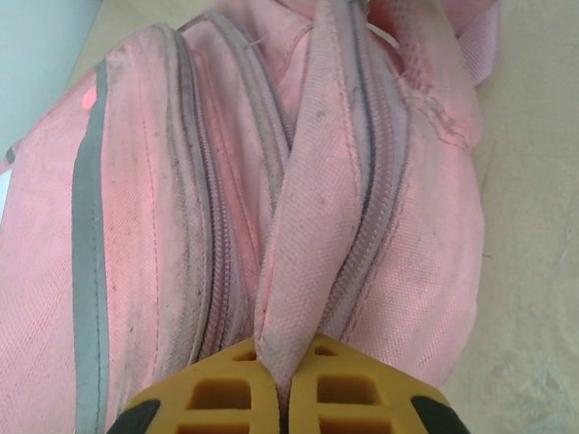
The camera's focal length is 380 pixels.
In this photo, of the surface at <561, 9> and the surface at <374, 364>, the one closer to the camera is the surface at <374, 364>.
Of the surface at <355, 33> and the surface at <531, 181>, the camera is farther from the surface at <531, 181>.
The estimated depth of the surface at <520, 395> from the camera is 13.8 cm.
